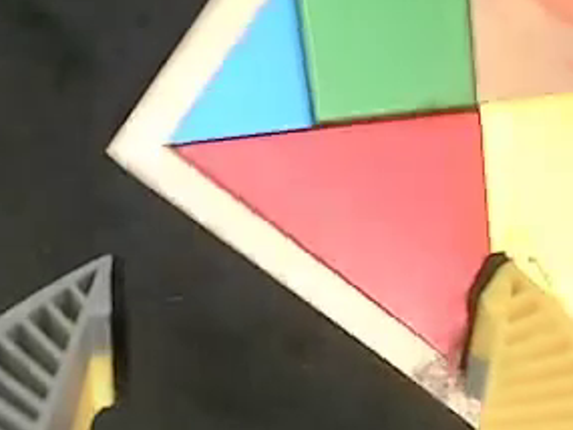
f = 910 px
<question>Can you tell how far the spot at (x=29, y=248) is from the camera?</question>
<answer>22.9 centimetres</answer>
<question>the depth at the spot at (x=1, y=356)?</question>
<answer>10.8 centimetres</answer>
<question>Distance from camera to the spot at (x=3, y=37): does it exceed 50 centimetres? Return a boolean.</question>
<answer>false</answer>
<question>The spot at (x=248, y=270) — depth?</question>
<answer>22.7 centimetres</answer>
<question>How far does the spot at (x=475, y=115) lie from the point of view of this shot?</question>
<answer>20.9 centimetres</answer>
